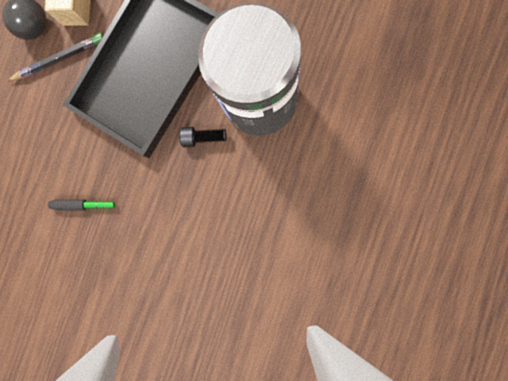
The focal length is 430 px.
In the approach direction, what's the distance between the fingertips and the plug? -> Approximately 26.1cm.
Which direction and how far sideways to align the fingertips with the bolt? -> 0.3cm to the left or so.
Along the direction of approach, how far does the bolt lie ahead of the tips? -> 26.2cm in the pointing direction.
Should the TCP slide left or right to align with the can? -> Confirmed: right.
